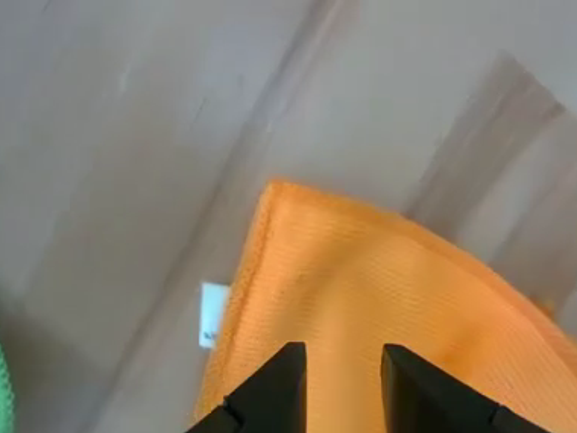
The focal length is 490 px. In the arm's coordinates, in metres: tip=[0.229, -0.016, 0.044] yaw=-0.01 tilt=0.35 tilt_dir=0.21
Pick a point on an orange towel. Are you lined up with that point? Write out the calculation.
Orange towel: at (351, 283)
Spot straight below the gripper: (290, 308)
Offset right in the picture: about 0.020 m
Offset up in the picture: about 0.006 m
Picture right, in the arm's axes = (cos(yaw), sin(yaw)) = (cos(-0.01), sin(-0.01)) = (1.000, -0.010)
Picture up, in the arm's axes = (-sin(yaw), cos(yaw)) = (0.010, 1.000)
Move = offset right * picture right + offset up * picture up = 0.020 * (1.000, -0.010) + 0.006 * (0.010, 1.000) = (0.020, 0.006) m
Target = tip + move = (0.229, -0.016) + (0.020, 0.006) = (0.249, -0.010) m
Length of the move = sqrt(0.020^2 + 0.006^2) = 0.021 m
Lined up (within 0.02 m)? 0.021 >= 0.02, so no
